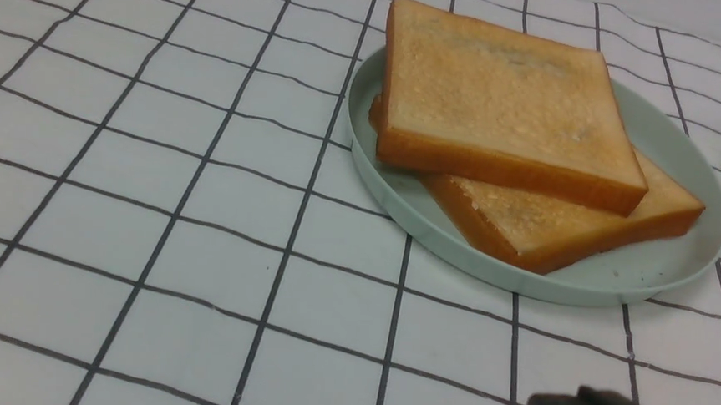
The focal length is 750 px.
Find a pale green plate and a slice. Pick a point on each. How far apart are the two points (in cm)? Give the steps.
Pale green plate: pixel (631, 273), depth ≈ 32.6 cm
Slice: pixel (500, 116), depth ≈ 32.9 cm
Gap across the image ≈ 8.8 cm
Depth gap = 32.9 − 32.6 = 0.3 cm
Straight-line distance = √(gap across the image² + depth gap²) = √(8.8² + 0.3²) = 8.8 cm
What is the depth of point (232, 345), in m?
0.257
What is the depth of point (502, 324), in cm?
29.2
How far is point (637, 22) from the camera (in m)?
0.514
